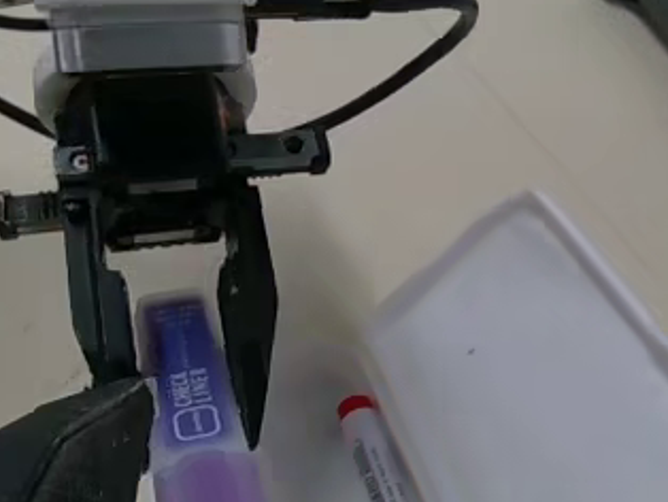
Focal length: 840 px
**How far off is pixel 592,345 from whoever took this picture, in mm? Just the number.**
262

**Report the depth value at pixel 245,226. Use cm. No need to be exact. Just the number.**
24

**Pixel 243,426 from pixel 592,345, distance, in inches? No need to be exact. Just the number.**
4

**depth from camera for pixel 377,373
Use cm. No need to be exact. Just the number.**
33

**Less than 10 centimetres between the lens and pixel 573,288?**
no

